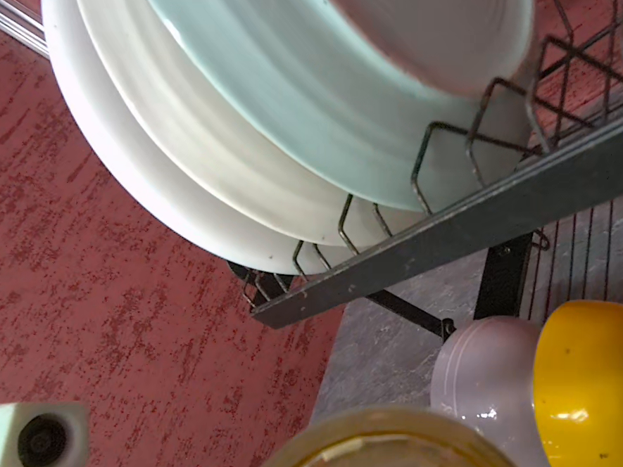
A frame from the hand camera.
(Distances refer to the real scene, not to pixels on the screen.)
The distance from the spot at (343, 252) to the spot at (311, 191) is 0.030 m.
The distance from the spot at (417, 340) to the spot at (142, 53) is 0.463 m.
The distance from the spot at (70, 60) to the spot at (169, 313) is 0.579 m.
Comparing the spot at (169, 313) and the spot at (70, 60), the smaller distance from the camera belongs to the spot at (70, 60).
